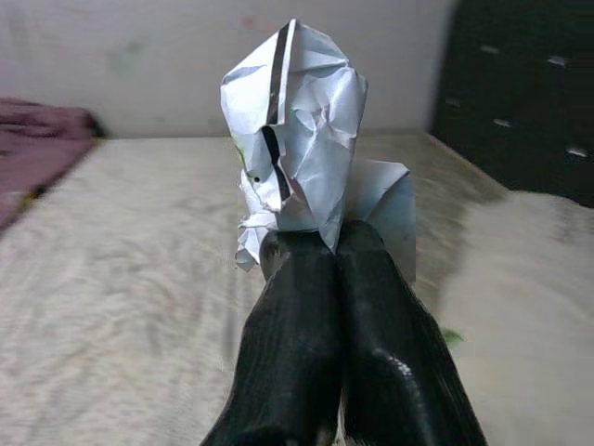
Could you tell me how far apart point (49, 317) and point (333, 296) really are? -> My estimate is 28.5 inches.
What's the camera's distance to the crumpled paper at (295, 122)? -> The depth is 3.2 inches.
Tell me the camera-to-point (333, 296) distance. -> Looks like 2.6 inches.
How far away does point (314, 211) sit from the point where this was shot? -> Approximately 3.2 inches.
